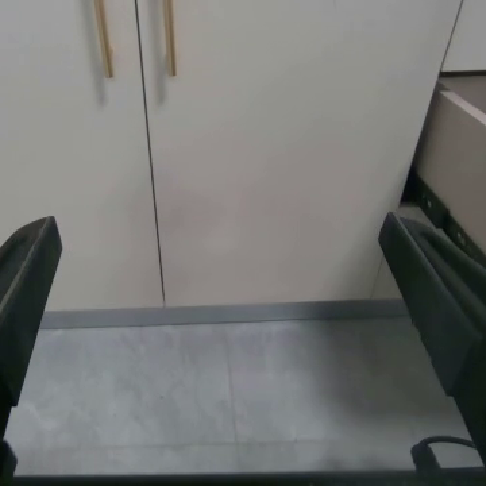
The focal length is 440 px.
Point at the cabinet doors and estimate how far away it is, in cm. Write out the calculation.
Position in the image: (164, 135)
Edges: (151, 152), (412, 152)
Size in pixels = 412 - 151 = 261 px
Physical size ≈ 40.9 cm
Distance from the camera = focal length * physical size / size in pixels = 440 * 40.9 / 261 = 69.0 cm
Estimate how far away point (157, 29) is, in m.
0.555
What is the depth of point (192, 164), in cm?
68.2
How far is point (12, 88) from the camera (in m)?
0.591
